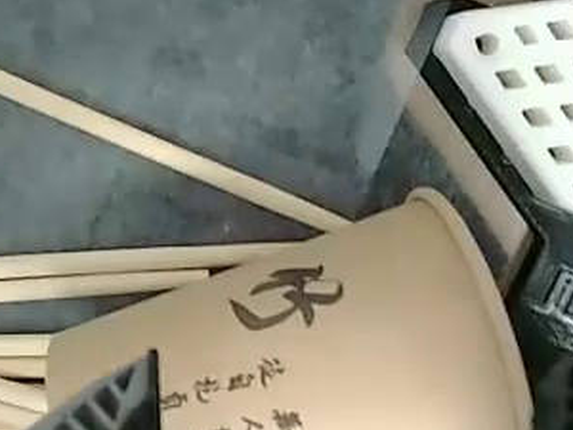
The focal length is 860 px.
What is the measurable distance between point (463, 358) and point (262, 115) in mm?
85

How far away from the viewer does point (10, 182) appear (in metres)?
0.20

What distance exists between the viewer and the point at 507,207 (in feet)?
0.67

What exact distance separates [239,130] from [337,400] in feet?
0.27

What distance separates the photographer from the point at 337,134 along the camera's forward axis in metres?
0.21

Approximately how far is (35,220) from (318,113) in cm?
7.3

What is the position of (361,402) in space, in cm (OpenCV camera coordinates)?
(1.3, 3.2, 14.9)

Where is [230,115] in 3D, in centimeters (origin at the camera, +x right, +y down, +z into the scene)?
(-1.4, -2.4, 20.8)

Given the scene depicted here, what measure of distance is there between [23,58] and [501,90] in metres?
0.11

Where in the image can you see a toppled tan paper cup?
[386, 344]

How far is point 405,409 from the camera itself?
147 millimetres

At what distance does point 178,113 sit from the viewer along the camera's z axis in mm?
208

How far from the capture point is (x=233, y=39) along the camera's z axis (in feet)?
0.67

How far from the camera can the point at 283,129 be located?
208 millimetres

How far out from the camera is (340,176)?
0.687ft
